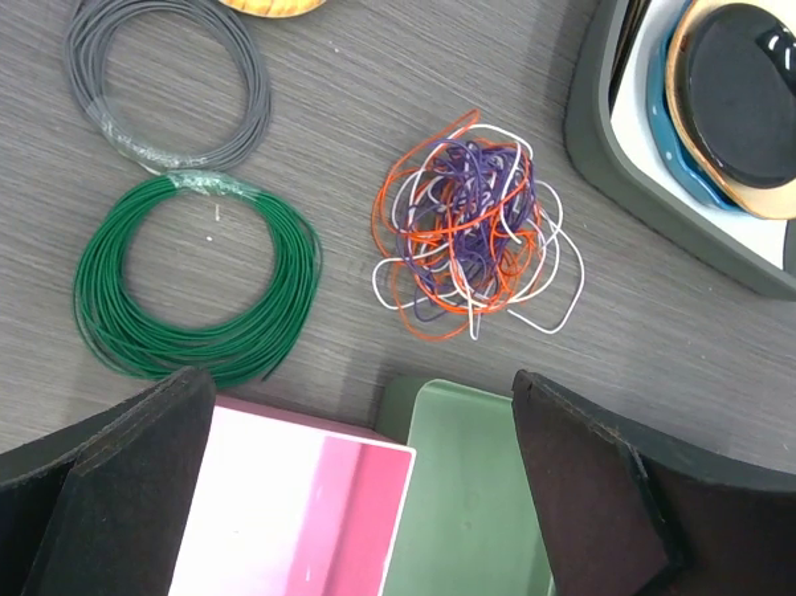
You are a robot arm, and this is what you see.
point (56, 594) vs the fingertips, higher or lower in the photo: lower
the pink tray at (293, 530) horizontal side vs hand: left
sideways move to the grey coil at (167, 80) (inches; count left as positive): 4.8
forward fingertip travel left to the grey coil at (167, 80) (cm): 24.0
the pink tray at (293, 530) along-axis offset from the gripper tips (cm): 2.9
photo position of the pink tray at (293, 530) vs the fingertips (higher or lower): lower
